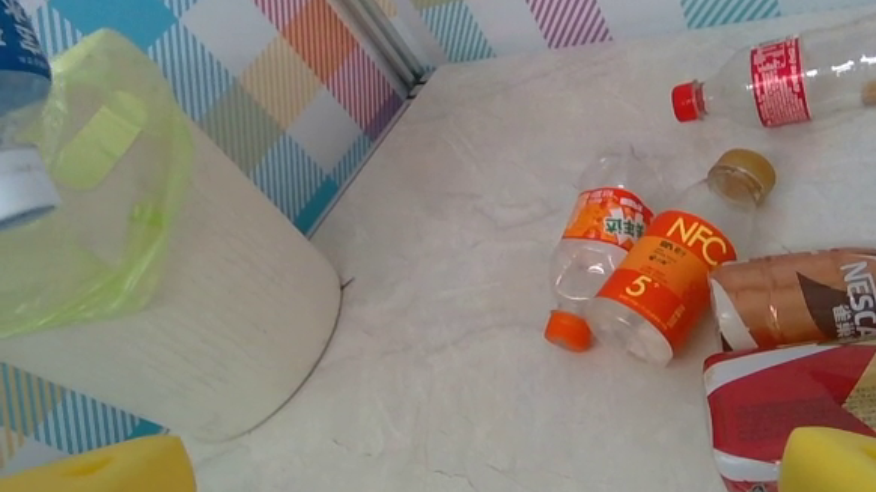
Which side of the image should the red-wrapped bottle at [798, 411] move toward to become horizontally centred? Left
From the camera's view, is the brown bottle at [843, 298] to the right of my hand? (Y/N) Y
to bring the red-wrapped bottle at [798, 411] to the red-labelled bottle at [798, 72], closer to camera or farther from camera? Farther
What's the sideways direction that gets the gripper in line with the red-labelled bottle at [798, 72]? Right
